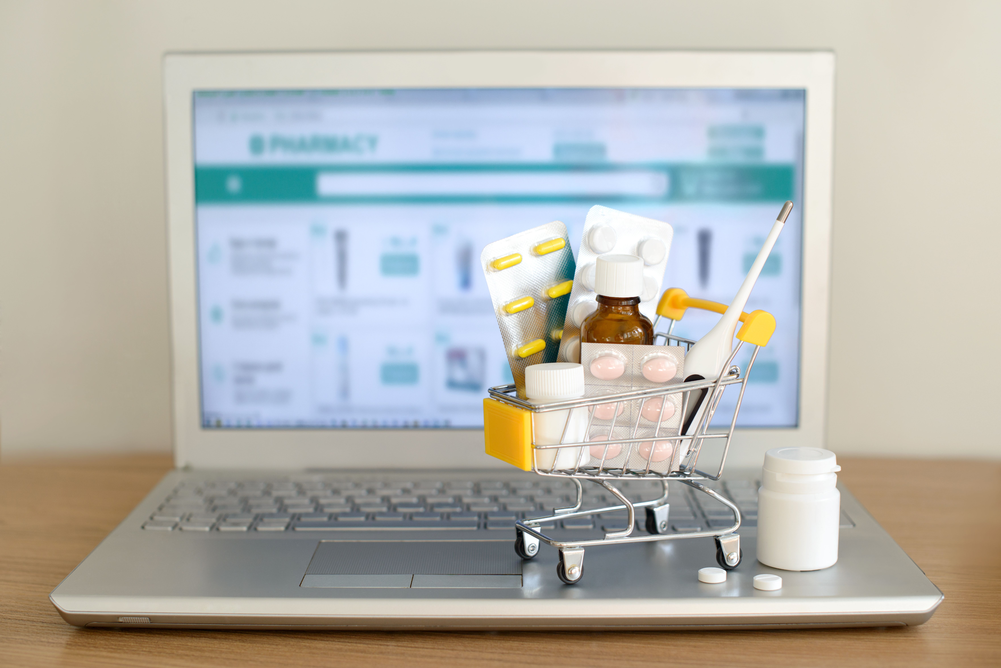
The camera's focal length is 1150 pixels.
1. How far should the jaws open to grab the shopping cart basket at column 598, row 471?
I'd put it at 8.3 centimetres.
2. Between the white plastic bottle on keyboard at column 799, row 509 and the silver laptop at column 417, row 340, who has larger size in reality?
I think the silver laptop.
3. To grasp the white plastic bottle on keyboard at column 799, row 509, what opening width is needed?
Somewhere near 3.2 centimetres.
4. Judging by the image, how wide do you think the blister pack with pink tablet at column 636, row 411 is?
I'd put it at 3.5 centimetres.
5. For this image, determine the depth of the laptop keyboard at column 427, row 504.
That's 54.1 centimetres.
